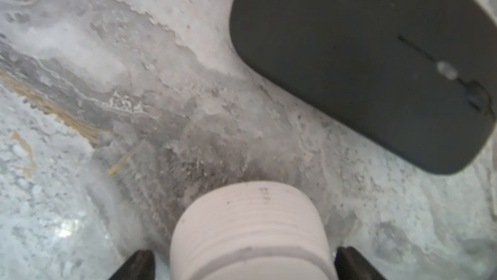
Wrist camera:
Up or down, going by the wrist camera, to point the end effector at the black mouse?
For the fingers to point right at the black mouse, the wrist-cam view says move up.
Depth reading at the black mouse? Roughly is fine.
The black mouse sits 8 centimetres from the camera.
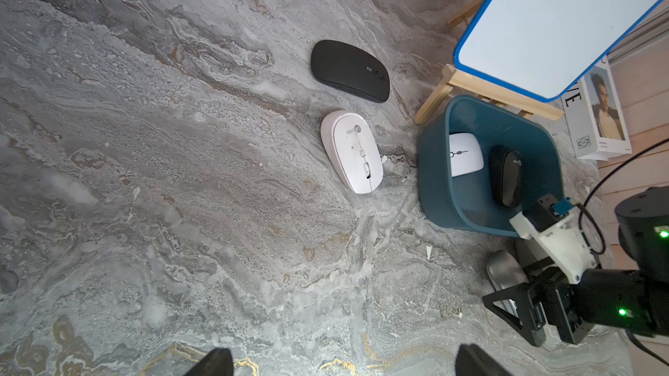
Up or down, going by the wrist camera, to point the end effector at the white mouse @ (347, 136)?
For the fingers to point right at the white mouse @ (347, 136), the wrist-cam view says move up.
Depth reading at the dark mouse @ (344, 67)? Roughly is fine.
The dark mouse @ (344, 67) sits 30 centimetres from the camera.
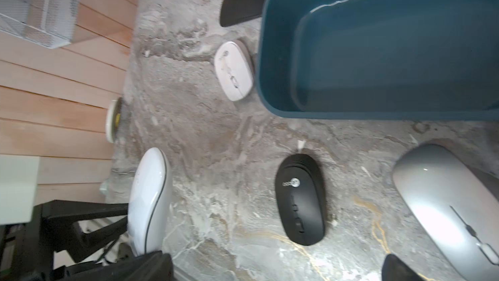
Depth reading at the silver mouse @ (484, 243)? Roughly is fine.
The silver mouse @ (484, 243) sits 18 centimetres from the camera.
